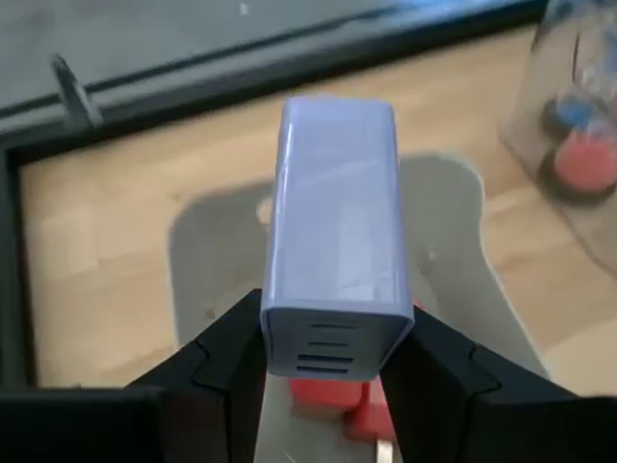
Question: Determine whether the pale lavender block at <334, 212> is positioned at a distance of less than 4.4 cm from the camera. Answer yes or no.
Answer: No

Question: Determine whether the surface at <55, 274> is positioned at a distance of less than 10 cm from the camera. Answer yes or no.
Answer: No

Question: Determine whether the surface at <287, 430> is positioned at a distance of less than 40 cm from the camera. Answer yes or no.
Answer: Yes

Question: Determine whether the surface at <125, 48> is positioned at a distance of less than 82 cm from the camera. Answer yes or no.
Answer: No

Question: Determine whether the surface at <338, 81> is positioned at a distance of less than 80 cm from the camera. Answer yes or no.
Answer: Yes

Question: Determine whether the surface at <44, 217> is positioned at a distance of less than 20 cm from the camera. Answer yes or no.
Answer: No

